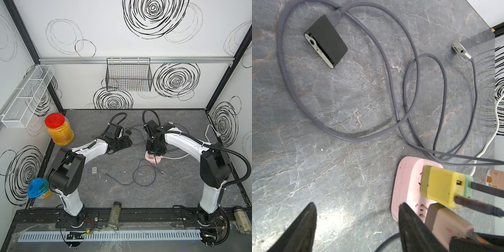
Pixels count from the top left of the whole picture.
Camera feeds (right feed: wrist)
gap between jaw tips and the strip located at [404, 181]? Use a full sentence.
The straight-line distance between the gripper tips and the strip located at [404, 181] is 134 millimetres.

